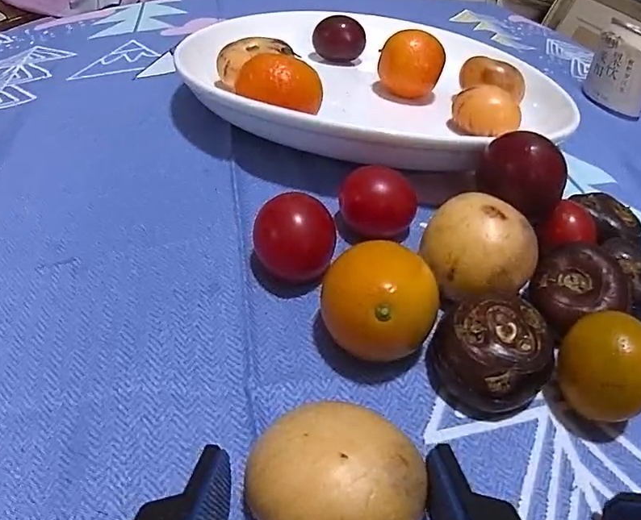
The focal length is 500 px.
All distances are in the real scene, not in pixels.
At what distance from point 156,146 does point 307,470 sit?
212 millimetres

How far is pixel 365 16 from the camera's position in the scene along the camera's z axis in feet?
1.306

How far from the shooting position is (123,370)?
0.485 feet

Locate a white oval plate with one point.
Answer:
(374, 140)

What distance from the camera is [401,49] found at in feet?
0.963

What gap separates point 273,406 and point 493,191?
122 millimetres

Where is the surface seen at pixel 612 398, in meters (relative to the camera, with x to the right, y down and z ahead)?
(0.092, 0.040, 0.132)

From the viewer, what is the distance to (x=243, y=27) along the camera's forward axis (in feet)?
1.154

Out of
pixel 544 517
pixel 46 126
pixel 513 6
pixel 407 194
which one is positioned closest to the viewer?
pixel 544 517

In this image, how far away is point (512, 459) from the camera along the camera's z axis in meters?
0.136

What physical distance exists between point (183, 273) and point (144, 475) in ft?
0.271

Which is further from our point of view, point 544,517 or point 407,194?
point 407,194

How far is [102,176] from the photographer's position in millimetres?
235

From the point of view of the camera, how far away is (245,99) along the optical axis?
0.219 meters

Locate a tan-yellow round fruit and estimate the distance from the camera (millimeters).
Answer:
[337, 487], 98 millimeters

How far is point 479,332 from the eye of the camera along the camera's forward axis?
14.8 centimetres

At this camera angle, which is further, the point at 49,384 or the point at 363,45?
the point at 363,45

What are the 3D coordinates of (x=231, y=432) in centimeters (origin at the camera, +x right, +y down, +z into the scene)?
(-2.6, 4.9, 13.6)

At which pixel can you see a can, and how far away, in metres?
(622, 68), 0.380 metres

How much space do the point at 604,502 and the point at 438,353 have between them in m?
0.075
